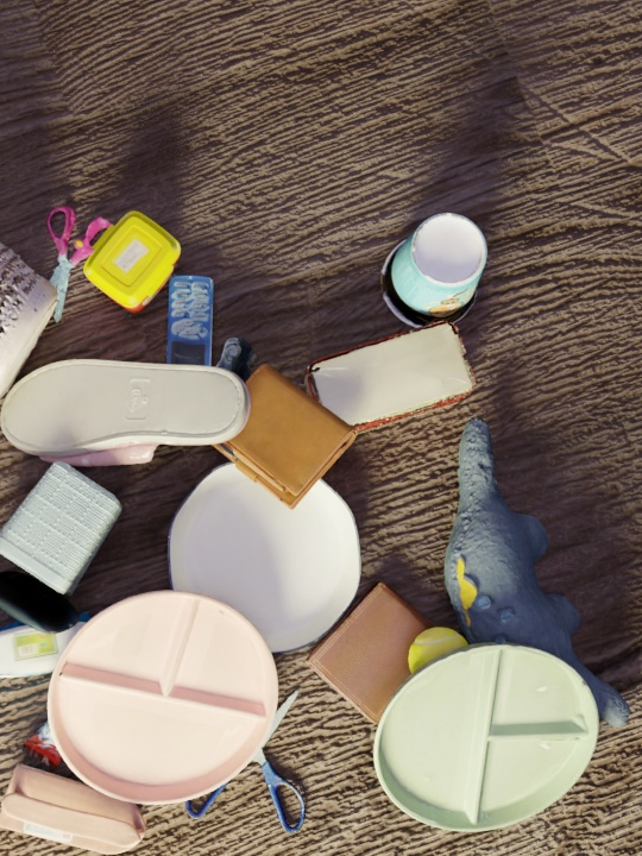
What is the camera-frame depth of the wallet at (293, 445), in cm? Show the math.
Opposite edges: (245, 382), (340, 457)
True size across the line of sight: about 12.6 cm
Size in pixels = sqrt((340 - 245)^2 + (457 - 382)^2) = 121 px
Focal length: about 1090 px
Depth = focal length * true size / size in pixels = 1090 * 12.6 / 121 = 113.5 cm
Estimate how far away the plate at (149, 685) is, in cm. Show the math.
Opposite edges: (47, 694), (279, 694)
True size across the line of sight: about 23.2 cm
Size in pixels = 279 - 47 = 232 px
Depth = focal length * true size / size in pixels = 1090 * 23.2 / 232 = 109.0 cm
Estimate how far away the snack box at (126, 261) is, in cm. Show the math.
Opposite edges: (159, 225), (104, 293)
True size across the line of sight: about 9.5 cm
Size in pixels = sqrt((159 - 104)^2 + (293 - 225)^2) = 87 px
Depth = focal length * true size / size in pixels = 1090 * 9.5 / 87 = 119.0 cm
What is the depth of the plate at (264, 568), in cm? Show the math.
Opposite edges: (168, 557), (361, 557)
True size across the line of sight: about 20.4 cm
Size in pixels = 361 - 168 = 193 px
Depth = focal length * true size / size in pixels = 1090 * 20.4 / 193 = 115.2 cm
